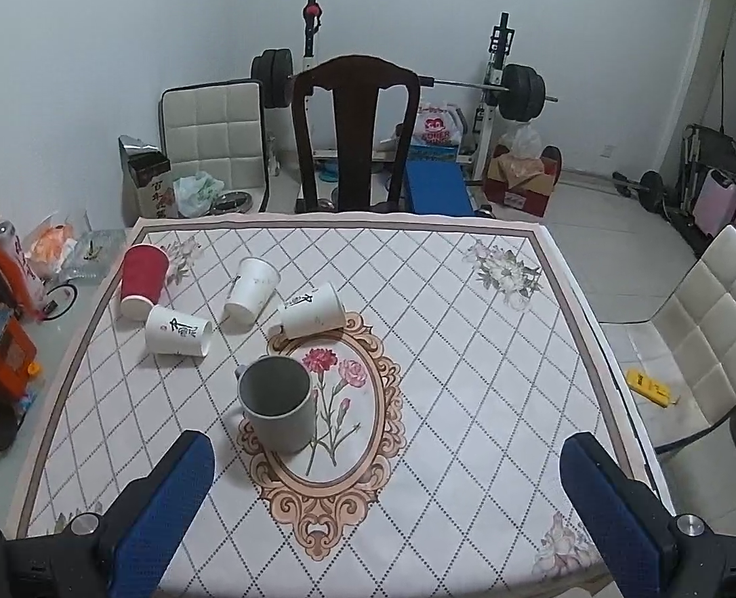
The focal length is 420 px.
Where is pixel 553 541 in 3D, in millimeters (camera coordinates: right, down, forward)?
(217, 285, 397)

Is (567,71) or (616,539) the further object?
(567,71)

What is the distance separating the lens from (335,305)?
582 millimetres

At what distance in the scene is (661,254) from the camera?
210.1 cm

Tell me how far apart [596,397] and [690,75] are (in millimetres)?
2846

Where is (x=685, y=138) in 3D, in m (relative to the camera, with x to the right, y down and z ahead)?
(2.247, -1.184, 2.187)

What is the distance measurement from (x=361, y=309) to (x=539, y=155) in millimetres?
1923

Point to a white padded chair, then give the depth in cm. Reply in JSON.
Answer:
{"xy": [727, 330], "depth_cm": 78.1}

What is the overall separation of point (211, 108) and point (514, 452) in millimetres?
1434

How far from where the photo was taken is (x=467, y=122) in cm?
233.2

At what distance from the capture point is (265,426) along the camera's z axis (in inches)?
16.76

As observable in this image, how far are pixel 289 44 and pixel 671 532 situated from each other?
242.6cm

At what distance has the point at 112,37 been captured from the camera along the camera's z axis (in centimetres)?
88.4

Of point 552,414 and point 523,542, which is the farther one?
point 552,414

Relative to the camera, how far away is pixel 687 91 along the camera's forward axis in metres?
1.984

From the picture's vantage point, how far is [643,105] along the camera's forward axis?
7.187 ft

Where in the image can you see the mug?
(278, 404)

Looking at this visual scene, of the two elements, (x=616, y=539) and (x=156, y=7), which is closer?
(x=616, y=539)

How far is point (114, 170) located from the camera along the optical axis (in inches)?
42.35

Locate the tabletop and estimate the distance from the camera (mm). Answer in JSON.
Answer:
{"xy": [497, 391], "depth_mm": 556}
